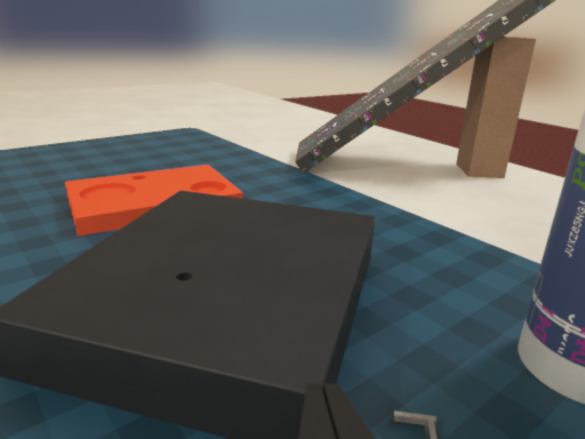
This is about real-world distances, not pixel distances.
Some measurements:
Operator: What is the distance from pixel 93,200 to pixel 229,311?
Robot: 0.188 metres
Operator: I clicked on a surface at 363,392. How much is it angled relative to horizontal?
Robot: 0 degrees
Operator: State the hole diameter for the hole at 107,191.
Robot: 0.036 metres
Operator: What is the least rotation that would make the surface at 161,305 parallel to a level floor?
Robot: 0 degrees
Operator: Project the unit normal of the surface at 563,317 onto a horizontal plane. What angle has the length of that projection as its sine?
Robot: 90 degrees
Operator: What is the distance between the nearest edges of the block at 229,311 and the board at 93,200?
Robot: 0.017 metres
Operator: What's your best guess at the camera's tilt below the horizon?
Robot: 23 degrees
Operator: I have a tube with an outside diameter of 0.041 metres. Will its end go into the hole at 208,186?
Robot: No
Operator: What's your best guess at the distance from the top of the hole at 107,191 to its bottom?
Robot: 0.004 metres
